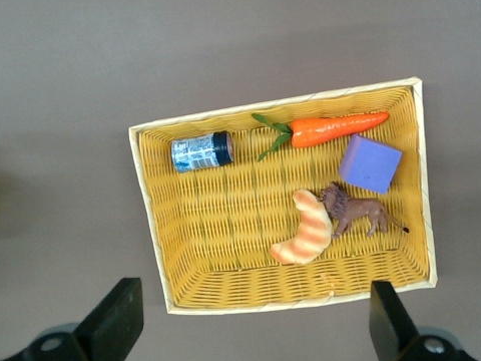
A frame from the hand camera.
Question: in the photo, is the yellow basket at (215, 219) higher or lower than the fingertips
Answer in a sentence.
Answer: The yellow basket at (215, 219) is higher in the photo.

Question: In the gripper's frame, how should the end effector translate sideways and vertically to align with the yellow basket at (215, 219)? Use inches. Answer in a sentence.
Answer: Move 3.7 inches left and 3.9 inches down.

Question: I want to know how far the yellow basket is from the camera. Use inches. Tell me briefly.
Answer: Roughly 23.5 inches from the viewpoint.

